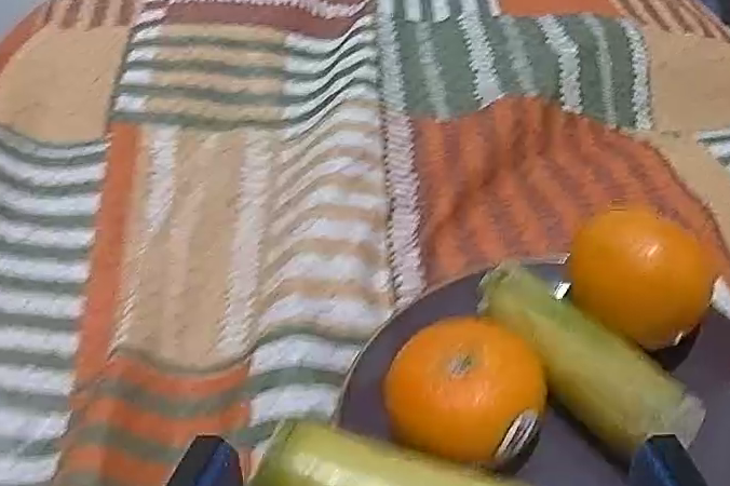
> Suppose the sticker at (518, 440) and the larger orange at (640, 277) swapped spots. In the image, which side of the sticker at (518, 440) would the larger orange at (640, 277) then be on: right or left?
Left.
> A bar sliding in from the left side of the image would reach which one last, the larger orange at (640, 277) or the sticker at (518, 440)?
The larger orange.
